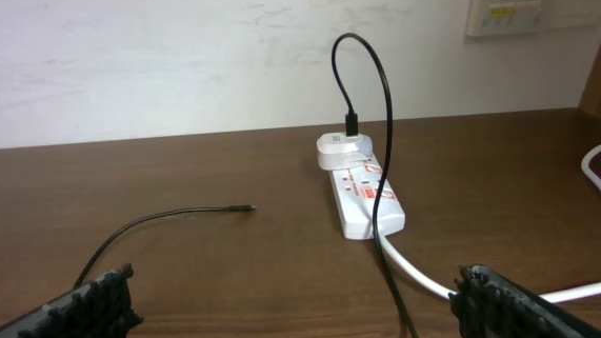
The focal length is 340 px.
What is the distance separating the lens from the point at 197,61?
565 mm

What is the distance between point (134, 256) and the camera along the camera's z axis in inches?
13.91

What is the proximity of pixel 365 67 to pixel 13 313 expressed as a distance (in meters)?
0.557

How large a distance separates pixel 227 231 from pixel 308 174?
0.149 m

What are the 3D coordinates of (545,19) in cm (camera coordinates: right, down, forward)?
(39.9, -24.4, 55.5)

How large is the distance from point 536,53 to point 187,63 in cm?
59.7

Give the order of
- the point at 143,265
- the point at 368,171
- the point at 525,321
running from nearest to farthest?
1. the point at 525,321
2. the point at 143,265
3. the point at 368,171

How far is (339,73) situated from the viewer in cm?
59.0

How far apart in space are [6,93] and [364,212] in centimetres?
63.2

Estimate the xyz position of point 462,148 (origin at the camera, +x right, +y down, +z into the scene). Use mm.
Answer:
(248, -31, 526)

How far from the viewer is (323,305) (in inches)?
11.48

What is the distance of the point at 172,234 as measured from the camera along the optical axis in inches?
15.07

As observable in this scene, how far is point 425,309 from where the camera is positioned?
0.933 ft

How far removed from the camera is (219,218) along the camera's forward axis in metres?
0.404

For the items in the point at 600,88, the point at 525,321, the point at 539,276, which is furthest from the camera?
the point at 600,88

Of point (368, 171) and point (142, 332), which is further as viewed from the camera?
point (368, 171)

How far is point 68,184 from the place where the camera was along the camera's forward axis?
49.0 centimetres

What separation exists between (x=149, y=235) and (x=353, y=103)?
0.404 m

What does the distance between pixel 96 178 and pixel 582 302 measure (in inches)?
23.05

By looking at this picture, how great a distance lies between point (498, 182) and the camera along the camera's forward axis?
0.441 m

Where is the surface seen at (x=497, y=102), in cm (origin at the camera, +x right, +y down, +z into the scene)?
(36.4, -12.3, 63.4)

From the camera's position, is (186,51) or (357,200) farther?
(186,51)

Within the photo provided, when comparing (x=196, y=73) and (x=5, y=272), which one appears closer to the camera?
(x=5, y=272)
